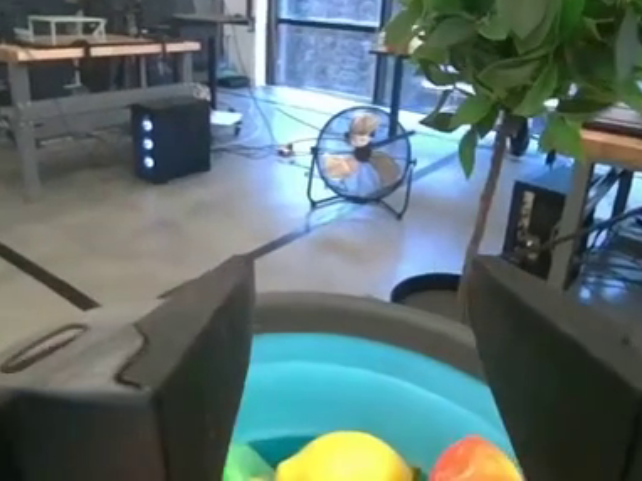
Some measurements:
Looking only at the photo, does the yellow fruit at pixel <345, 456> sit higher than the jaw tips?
No.
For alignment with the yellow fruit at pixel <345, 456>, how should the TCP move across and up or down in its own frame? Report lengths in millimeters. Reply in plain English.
The in-plane displacement from the gripper axis to the yellow fruit at pixel <345, 456> amounts to 1 millimeter left and 110 millimeters down.
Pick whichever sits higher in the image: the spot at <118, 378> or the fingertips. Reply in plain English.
In the image, the fingertips appear higher than the spot at <118, 378>.
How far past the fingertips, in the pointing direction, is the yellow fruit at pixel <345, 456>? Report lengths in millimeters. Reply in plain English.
Along where the gripper points, the separation between its tips and the yellow fruit at pixel <345, 456> is 60 millimeters.
